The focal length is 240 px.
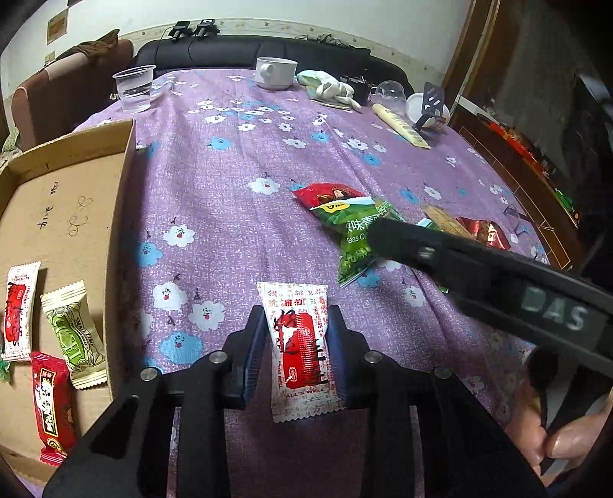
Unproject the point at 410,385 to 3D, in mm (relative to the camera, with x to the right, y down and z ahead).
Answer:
(38, 44, 62)

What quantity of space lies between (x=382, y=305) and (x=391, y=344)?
0.091ft

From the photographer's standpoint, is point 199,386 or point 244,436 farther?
point 244,436

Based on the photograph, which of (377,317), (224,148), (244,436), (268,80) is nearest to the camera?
(244,436)

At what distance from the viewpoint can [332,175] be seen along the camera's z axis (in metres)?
0.23

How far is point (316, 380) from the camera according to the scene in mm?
99

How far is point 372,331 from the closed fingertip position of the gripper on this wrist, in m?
0.05

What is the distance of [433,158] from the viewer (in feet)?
1.10

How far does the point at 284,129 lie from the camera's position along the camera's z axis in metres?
0.27

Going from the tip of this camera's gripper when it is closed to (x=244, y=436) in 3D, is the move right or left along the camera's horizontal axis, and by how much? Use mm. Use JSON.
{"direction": "left", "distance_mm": 24}

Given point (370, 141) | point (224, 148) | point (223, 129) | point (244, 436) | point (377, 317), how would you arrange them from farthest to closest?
1. point (370, 141)
2. point (223, 129)
3. point (224, 148)
4. point (377, 317)
5. point (244, 436)

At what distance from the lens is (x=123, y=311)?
0.10m

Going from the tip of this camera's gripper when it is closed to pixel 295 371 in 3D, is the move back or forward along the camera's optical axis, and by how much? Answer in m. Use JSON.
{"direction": "back", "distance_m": 0.030}

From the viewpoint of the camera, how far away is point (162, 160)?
7.21 inches

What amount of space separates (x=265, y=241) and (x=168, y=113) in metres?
0.25

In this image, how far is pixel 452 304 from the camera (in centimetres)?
15.8

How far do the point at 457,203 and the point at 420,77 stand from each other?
1761 mm

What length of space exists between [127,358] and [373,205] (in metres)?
0.18

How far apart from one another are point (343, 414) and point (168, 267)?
12.8 cm

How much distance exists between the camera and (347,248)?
14.4cm

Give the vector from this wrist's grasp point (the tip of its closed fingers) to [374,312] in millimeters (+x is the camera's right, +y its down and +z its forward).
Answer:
(51, 5, 14)

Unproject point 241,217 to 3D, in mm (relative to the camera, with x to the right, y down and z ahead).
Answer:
(-40, -25, 172)

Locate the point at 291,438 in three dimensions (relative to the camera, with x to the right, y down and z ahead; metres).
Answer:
(-0.002, 0.092, 0.090)

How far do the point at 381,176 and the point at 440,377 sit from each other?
0.777ft

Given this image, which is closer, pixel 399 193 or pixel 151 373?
pixel 151 373

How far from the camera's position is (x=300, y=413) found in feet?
0.30
